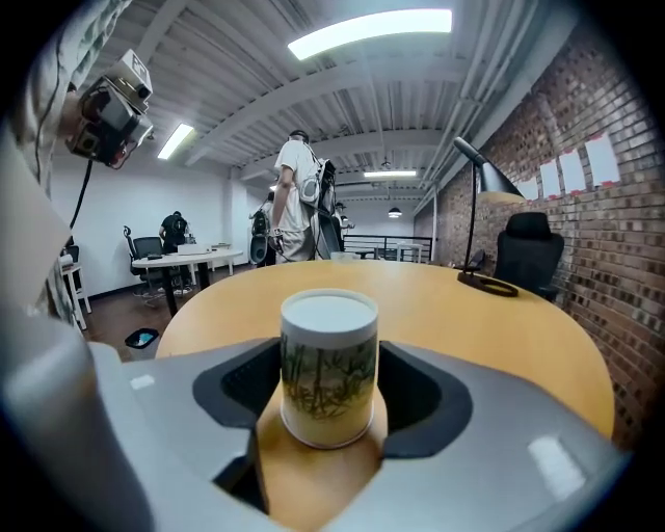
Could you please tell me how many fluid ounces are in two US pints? 32 US fluid ounces.
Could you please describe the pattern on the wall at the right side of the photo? The wall has a brick pattern in mixed brown and reddish tones.
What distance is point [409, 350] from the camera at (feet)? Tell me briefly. About 0.3 ft.
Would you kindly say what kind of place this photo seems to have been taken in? It looks like an indoor office or workshop space with desks, chairs and people in the background.
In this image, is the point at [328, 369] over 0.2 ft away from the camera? Yes.
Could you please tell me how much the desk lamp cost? Sorry, the photo can't show that.
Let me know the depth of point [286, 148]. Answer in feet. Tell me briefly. Roughly 3.1 ft.
